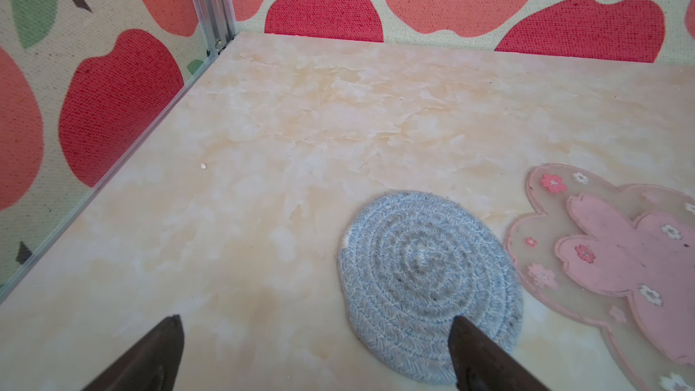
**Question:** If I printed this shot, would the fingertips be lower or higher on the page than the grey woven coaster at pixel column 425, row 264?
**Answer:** lower

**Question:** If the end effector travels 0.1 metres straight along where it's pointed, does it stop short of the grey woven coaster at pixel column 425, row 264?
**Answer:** no

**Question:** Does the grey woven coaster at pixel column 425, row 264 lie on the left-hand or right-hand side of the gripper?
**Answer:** right

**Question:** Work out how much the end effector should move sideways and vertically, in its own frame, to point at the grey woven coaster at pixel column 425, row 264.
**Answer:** right: 0.070 metres, then down: 0.036 metres

